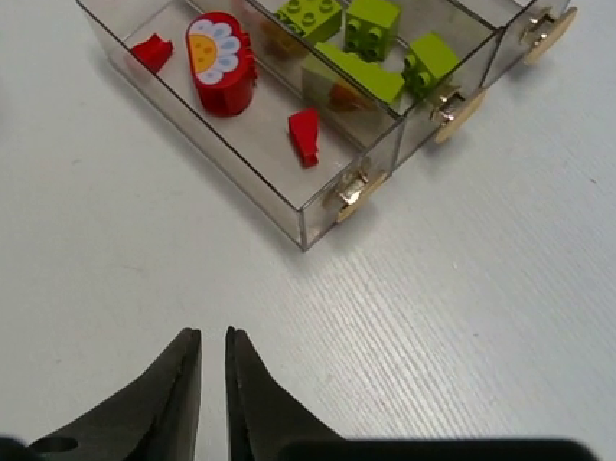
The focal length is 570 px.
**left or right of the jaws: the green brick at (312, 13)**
right

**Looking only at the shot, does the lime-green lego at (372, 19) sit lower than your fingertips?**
no

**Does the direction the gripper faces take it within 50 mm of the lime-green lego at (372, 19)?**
no

